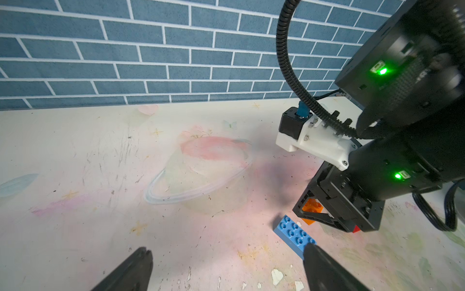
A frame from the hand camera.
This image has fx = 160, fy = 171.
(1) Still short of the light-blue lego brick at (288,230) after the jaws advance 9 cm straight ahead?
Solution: yep
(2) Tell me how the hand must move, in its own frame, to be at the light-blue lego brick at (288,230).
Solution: right: 10 cm, down: 14 cm and forward: 13 cm
